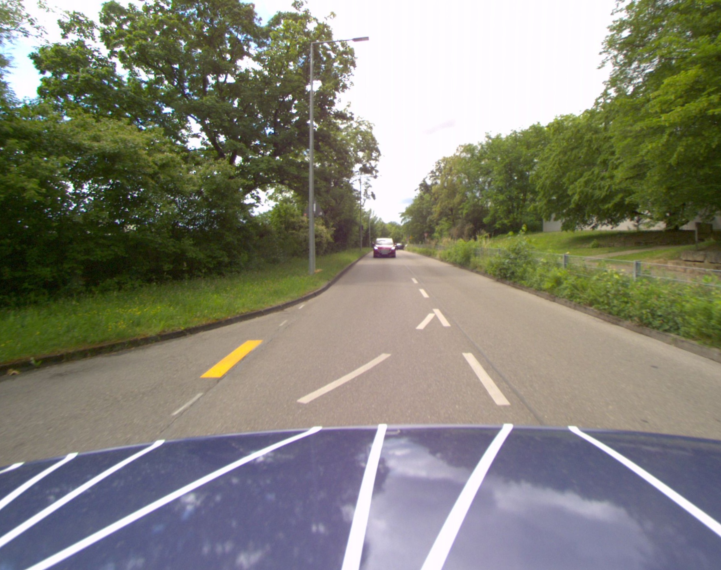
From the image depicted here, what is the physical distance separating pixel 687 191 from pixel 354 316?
1083 cm

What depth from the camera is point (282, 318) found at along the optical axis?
26.8ft

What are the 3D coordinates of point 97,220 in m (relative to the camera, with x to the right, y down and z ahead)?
(-5.40, -1.37, 7.93)

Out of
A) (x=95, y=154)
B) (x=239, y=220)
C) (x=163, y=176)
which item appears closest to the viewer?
(x=95, y=154)

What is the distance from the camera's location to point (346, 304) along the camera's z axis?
30.6ft

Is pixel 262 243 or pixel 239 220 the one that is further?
pixel 262 243

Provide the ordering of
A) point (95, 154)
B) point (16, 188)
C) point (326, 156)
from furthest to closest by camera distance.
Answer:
point (326, 156)
point (95, 154)
point (16, 188)

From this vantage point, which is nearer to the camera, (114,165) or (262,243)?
(114,165)

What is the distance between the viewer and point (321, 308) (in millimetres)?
9073

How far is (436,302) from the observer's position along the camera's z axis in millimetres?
9413

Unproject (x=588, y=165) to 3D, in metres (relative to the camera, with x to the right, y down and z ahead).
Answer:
(16.47, -8.56, 24.84)

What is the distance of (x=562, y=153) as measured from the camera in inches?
923

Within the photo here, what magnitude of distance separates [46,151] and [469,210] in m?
45.7

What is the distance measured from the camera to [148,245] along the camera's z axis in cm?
1030

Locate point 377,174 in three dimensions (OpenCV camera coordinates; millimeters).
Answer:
(1722, -10518, 34028)

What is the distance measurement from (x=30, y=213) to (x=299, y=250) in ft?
48.4

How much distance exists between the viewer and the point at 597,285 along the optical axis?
23.8ft

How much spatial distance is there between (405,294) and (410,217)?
6752 cm

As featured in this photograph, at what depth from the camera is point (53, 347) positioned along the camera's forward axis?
5.67 meters

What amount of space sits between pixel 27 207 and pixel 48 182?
58.9 inches

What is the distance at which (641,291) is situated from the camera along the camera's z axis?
5.89m

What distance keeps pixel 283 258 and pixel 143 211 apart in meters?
10.4

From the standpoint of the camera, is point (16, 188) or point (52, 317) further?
point (52, 317)
